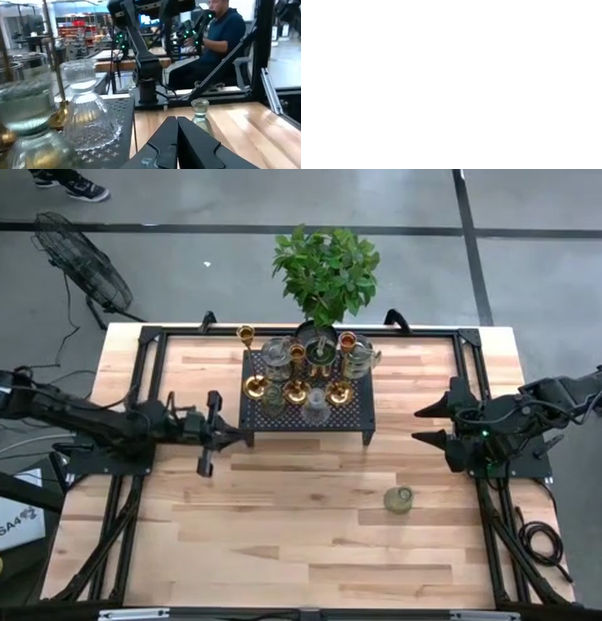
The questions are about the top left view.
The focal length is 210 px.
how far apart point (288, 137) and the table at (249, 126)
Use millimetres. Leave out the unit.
94
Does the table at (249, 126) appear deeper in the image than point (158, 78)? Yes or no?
No
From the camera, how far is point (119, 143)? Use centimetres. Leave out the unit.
25.2
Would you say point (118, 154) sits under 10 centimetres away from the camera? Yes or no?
No
